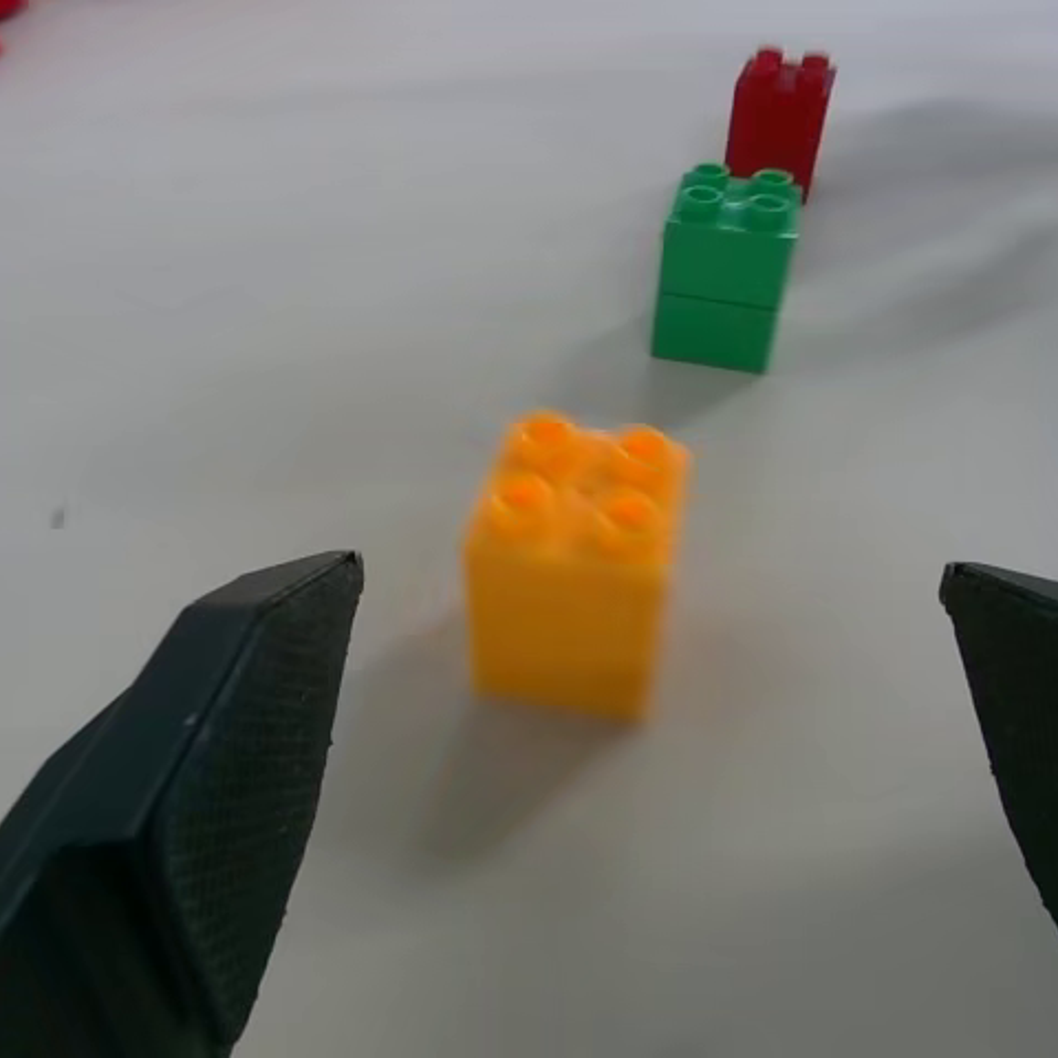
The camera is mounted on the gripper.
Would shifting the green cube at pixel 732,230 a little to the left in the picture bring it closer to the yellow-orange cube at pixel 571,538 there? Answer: yes
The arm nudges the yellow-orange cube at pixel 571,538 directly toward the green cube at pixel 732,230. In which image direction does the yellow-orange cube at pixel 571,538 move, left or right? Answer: right
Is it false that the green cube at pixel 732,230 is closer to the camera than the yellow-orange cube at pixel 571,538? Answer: yes
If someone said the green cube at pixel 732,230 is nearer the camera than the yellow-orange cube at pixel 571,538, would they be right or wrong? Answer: wrong
